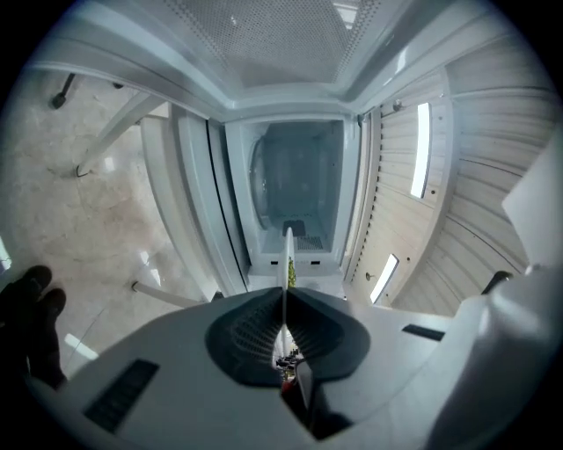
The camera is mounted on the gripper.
How far apart, point to point, are the surface at (388, 215) and the surface at (392, 237)?
49 centimeters

From this vantage point, how far off is the surface at (388, 215)?
242 centimeters

Do you think the surface at (237, 252) or the surface at (376, 148) is closer to the camera?
the surface at (237, 252)

